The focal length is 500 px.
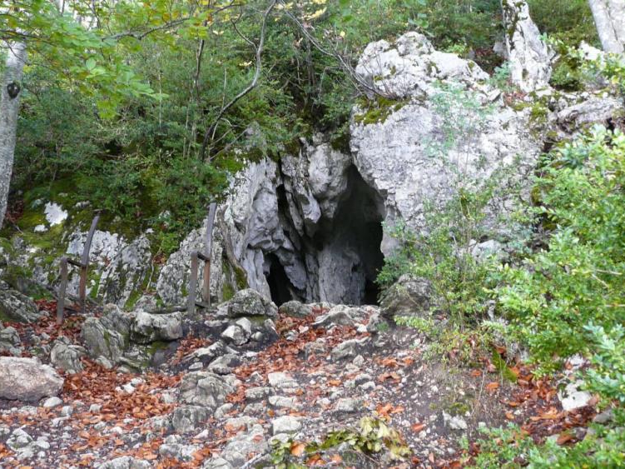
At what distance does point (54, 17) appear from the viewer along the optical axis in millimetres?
3840

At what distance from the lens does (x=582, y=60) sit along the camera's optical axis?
2456 millimetres

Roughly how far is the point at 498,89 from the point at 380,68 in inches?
107

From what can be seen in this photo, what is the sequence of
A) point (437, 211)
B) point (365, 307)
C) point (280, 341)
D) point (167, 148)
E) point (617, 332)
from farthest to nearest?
point (167, 148) > point (365, 307) > point (280, 341) > point (437, 211) > point (617, 332)

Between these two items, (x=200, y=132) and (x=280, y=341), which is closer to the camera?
(x=280, y=341)

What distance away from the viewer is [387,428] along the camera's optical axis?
13.4 feet

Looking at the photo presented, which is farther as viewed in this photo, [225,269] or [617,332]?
[225,269]

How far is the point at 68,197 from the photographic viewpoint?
10400 millimetres

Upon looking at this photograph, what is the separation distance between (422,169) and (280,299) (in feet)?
21.7

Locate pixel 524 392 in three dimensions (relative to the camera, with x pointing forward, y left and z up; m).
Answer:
(4.51, -1.91, -1.42)

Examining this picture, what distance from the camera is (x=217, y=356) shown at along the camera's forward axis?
646 centimetres

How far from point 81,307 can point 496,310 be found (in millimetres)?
6213

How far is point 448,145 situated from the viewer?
207 inches

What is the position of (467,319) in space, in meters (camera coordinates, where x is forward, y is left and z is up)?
(4.85, -1.49, -0.82)

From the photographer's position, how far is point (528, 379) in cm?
467

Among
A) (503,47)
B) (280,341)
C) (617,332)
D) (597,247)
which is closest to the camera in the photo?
(617,332)

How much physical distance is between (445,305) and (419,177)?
18.6 feet

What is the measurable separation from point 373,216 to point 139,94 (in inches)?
408

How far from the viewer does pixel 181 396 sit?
537 centimetres

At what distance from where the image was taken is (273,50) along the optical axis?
39.5 ft

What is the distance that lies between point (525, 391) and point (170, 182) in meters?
7.45

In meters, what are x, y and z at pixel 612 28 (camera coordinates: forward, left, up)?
(9.29, -5.54, 3.80)

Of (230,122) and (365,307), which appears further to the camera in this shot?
(230,122)
